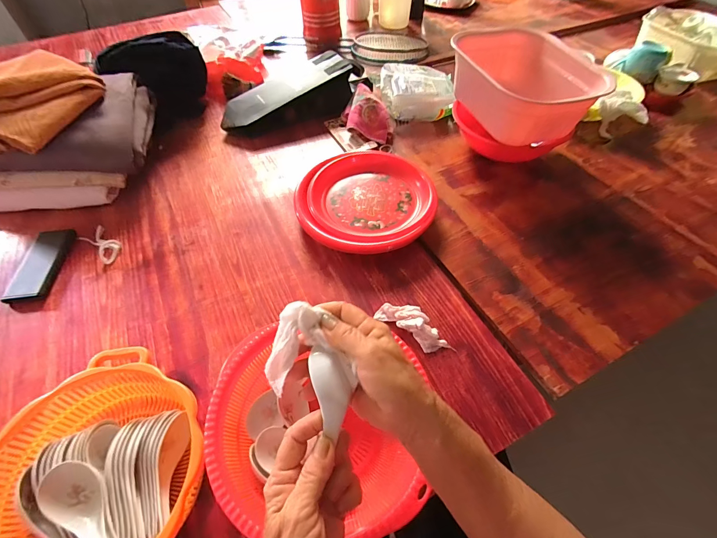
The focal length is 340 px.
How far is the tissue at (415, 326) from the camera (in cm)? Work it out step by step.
Edge pixels: (384, 303), (452, 350)
True span ≈ 12.3 cm
Span in pixels = √((452 - 384)² + (350 - 303)²) = 83 px
Depth = focal length · true span / span in pixels = 340 · 12.3 / 83 = 50.4 cm
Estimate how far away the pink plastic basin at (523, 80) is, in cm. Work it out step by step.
Edge pixels: (454, 86), (615, 86)
True span ≈ 33.4 cm
Span in pixels = 615 - 454 = 161 px
Depth = focal length · true span / span in pixels = 340 · 33.4 / 161 = 70.5 cm
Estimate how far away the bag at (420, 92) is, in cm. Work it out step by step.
Edge pixels: (377, 87), (453, 87)
True span ≈ 19.5 cm
Span in pixels = 453 - 377 = 76 px
Depth = focal length · true span / span in pixels = 340 · 19.5 / 76 = 87.2 cm
